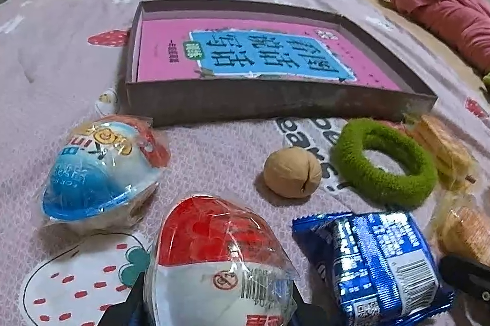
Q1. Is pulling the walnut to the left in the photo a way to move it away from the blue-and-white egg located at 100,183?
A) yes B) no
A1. B

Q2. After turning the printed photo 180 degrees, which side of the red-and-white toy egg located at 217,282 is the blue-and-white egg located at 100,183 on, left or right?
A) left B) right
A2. B

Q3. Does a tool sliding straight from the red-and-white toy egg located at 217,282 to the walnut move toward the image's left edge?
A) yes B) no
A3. B

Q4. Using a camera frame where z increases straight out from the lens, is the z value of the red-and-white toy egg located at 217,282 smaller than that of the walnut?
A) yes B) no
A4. A

